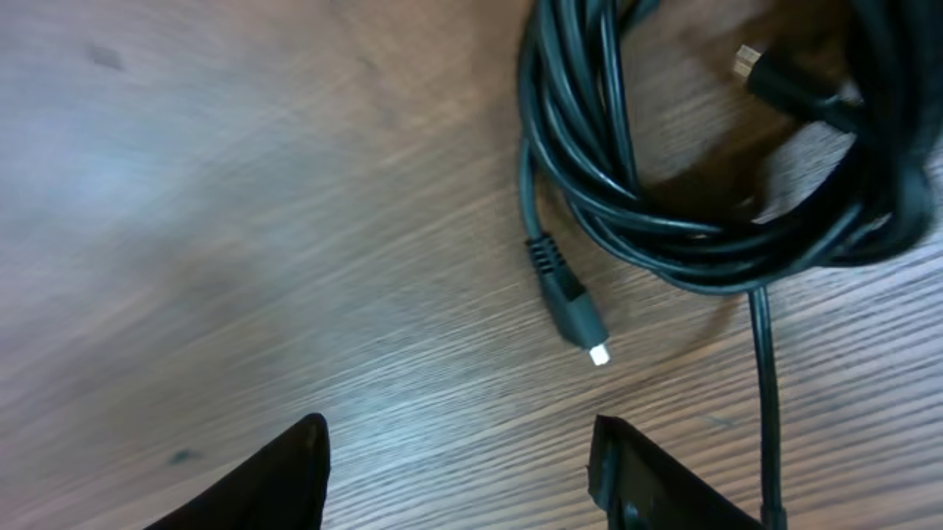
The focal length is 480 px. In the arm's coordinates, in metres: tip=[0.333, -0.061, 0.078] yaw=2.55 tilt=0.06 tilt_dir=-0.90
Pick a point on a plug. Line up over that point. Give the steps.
Plug: pixel (568, 299)
Where the gripper would land: (482, 263)
Gap right in the image ≈ 0.029 m
Gap up in the image ≈ -0.005 m
Image right, in the arm's axes = (cos(yaw), sin(yaw)) = (cos(2.55), sin(2.55)) = (-0.830, 0.558)
Image up, in the arm's axes = (-sin(yaw), cos(yaw)) = (-0.558, -0.830)
Move = gap right × image right + gap up × image up = 0.029 × (-0.830, 0.558) + (-0.005) × (-0.558, -0.830) = (-0.021, 0.020) m
New position = tip + move = (0.333, -0.061) + (-0.021, 0.020) = (0.312, -0.041) m
Distance to move = √((-0.021)² + 0.020²) = 0.029 m
Lined up before moving (within 0.02 m)? 0.029 ≥ 0.02, so no
